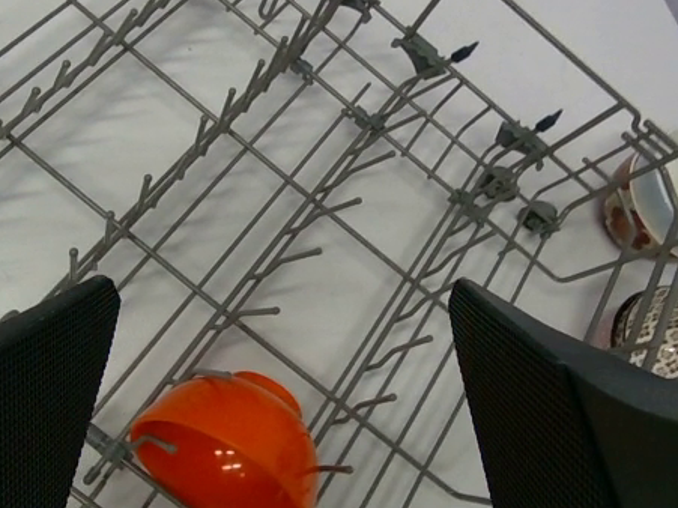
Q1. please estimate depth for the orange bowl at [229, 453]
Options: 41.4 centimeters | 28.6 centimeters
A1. 28.6 centimeters

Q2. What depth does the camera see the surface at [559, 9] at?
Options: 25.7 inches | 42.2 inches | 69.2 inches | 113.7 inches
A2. 25.7 inches

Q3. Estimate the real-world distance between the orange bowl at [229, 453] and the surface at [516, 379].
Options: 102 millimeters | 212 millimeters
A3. 212 millimeters

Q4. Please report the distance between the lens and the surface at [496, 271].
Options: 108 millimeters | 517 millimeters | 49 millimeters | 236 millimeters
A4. 517 millimeters

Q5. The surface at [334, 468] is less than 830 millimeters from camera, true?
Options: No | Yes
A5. Yes

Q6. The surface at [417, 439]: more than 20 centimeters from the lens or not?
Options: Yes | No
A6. Yes

